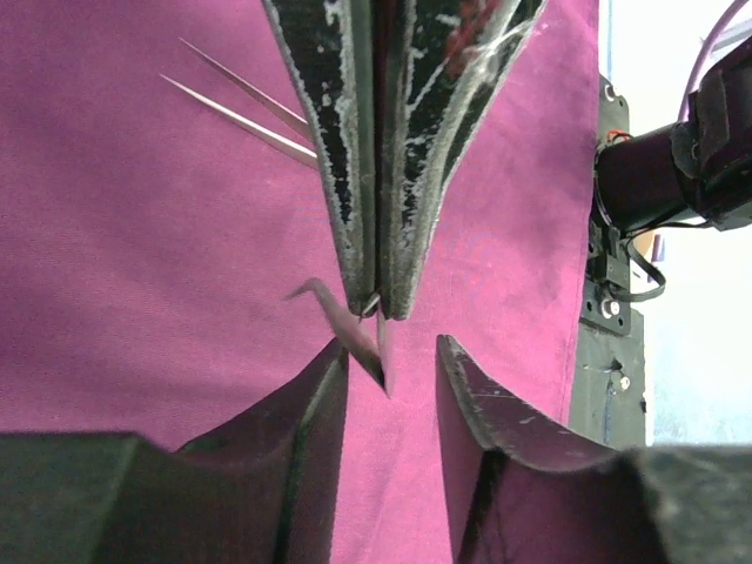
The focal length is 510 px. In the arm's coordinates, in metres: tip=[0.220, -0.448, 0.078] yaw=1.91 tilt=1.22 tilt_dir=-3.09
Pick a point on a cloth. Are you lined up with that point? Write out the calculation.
Cloth: pixel (107, 234)
Spot straight below the gripper: (296, 363)
Error right in the image ≈ -0.069 m
Error up in the image ≈ 0.035 m
Image right, in the arm's axes = (cos(yaw), sin(yaw)) = (cos(1.91), sin(1.91)) = (-0.333, 0.943)
Image up, in the arm's axes = (-sin(yaw), cos(yaw)) = (-0.943, -0.333)
Move = error right · image right + error up · image up = -0.069 · (-0.333, 0.943) + 0.035 · (-0.943, -0.333) = (-0.010, -0.077) m
New position = tip + move = (0.220, -0.448) + (-0.010, -0.077) = (0.210, -0.525) m
Length of the move = √((-0.010)² + (-0.077)²) = 0.078 m
Lined up (within 0.02 m)? 0.078 ≥ 0.02, so no
